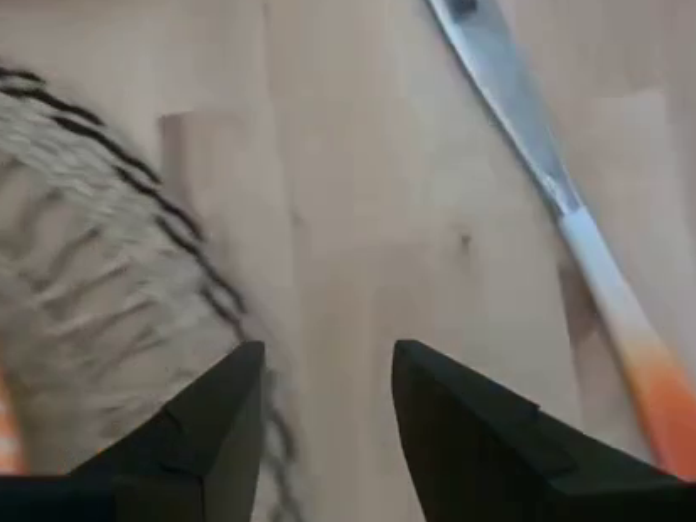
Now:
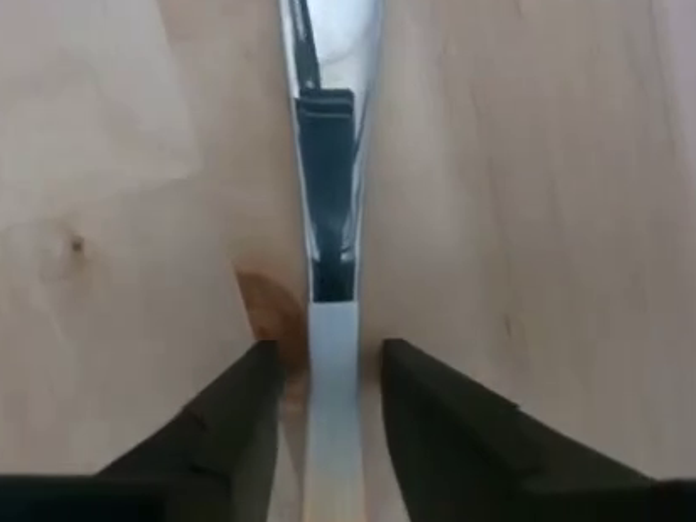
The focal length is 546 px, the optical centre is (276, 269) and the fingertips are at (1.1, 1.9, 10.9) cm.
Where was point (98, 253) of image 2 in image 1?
[477, 247]
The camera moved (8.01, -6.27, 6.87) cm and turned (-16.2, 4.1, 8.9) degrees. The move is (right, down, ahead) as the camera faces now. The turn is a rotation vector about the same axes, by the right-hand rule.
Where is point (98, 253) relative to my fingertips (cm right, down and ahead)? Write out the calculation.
Match in image 1: (477, 247)
Lens distortion: small
Corrected for the turn = (477, 247) rotated by (16.2, -4.1, -8.9) degrees = (426, 59)
Parallax in x = 426 - 98 = 328 px
Pixels from centre = 426 - 276 = 150 px
Depth = (focal length * move right - pixels from centre * move ahead) / parallax = (546 * 8.01 - 150 * 6.87) / 328 = (4373.46 - 1030.5) / 328 = 3342.96 / 328 = 10.2 cm
Right of the camera = (x - centre x) * depth / focal length = (98 - 276) * 10.2 / 546 = -3.3 cm
Down from the camera = (y - centre y) * depth / focal length = (253 - 269) * 10.2 / 546 = -0.3 cm
Offset = (right, down, depth) - fingertips = (-3.3, -0.3, 10.2) - (1.1, 1.9, 10.9) = (-4.4, -2.2, -0.7) cm
Between the fingers? no
